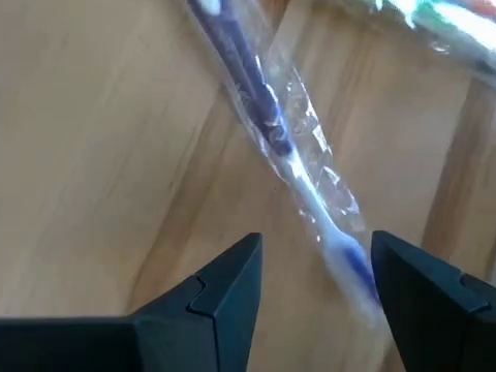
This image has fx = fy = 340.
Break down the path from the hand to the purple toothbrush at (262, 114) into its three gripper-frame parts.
2.1 centimeters to the left, 3.7 centimeters up and 2.7 centimeters forward in the gripper frame.
